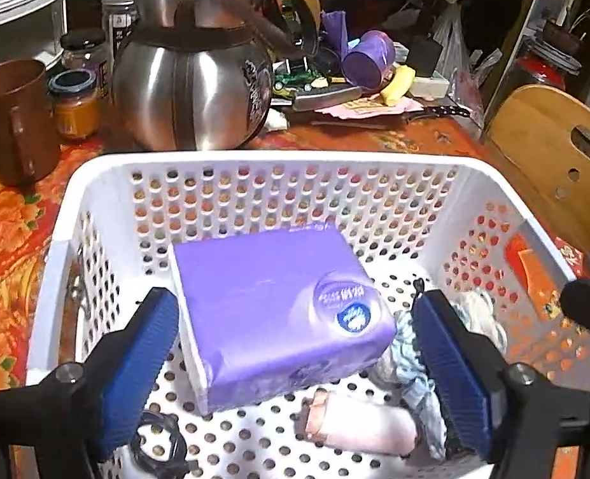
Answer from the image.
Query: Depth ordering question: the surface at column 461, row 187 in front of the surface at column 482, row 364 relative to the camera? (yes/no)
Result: no
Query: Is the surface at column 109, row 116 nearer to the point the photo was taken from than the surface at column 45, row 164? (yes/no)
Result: no
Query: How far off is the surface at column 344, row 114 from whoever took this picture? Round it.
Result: 48 centimetres
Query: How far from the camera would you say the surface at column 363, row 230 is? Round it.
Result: 31 centimetres
